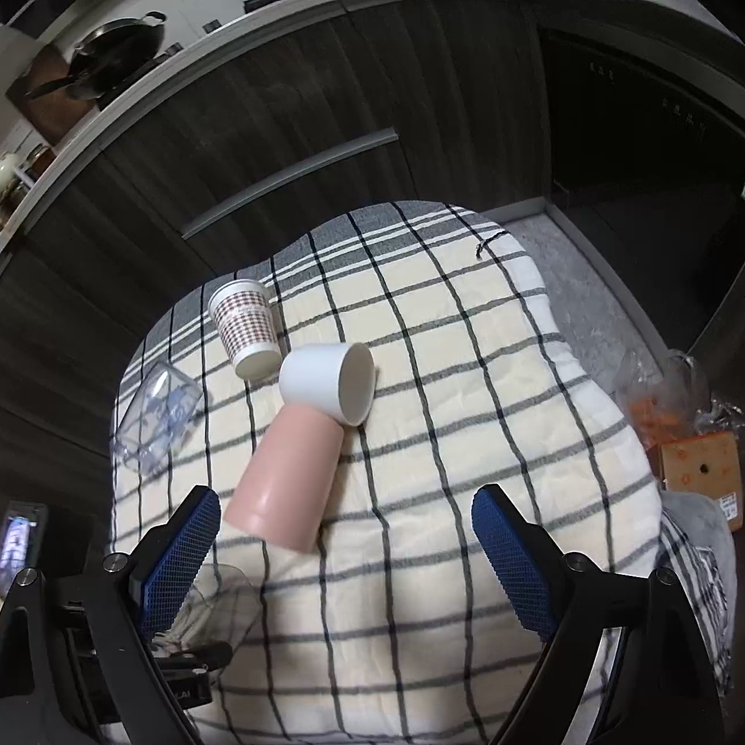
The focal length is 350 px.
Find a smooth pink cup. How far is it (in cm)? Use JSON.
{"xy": [278, 502], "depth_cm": 23.8}
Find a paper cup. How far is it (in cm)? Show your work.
Position in the image: (240, 309)
Edge pixels: (220, 336), (273, 323)
Apparent size = √((273 - 220)² + (336 - 323)²) = 55 px
Physical size ≈ 5.7 cm
Distance = focal length · physical size / apparent size = 350 · 5.7 / 55 = 36.3 cm
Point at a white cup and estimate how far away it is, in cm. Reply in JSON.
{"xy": [332, 379], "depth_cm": 26.4}
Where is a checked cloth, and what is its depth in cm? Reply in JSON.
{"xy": [389, 635], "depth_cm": 22.4}
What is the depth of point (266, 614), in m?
0.262
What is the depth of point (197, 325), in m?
0.465
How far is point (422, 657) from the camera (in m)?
0.207
